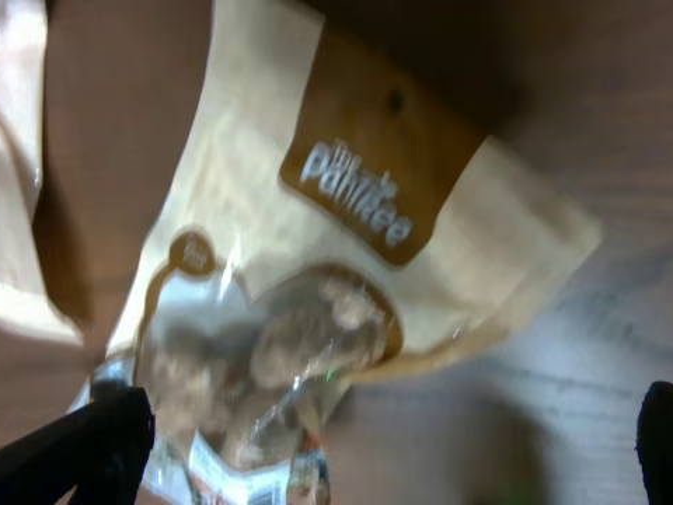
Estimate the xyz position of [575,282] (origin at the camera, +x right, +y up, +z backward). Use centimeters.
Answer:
(9.7, -1.2, -17.9)

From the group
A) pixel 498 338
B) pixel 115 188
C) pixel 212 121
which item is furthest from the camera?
pixel 115 188

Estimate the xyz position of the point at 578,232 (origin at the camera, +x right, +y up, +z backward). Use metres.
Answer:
(0.067, 0.006, -0.121)

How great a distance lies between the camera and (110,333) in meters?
0.246

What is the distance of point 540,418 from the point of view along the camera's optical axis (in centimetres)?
20.2

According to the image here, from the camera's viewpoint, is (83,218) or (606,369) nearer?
(606,369)

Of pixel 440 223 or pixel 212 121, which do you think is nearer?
pixel 440 223

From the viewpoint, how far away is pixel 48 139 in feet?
0.712

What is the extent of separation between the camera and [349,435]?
0.758ft

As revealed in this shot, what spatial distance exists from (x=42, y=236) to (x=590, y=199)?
253 mm

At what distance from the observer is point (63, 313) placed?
0.249 meters

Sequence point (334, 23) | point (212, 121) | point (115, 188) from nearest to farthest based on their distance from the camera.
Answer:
point (334, 23) → point (212, 121) → point (115, 188)

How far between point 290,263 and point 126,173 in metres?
0.086

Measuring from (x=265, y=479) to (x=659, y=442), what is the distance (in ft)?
0.479

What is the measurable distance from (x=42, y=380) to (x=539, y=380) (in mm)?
269

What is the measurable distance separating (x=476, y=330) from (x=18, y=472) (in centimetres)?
12.4

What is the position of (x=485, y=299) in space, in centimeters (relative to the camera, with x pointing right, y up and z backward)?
(4.8, -1.5, -14.3)

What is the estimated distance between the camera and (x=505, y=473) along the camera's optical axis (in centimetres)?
21.6

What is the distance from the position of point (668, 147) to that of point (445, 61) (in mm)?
86

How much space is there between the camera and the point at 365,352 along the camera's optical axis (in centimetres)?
16.8

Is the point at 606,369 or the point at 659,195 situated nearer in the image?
the point at 659,195

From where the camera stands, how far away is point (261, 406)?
0.182 meters

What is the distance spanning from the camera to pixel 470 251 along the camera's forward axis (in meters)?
0.141
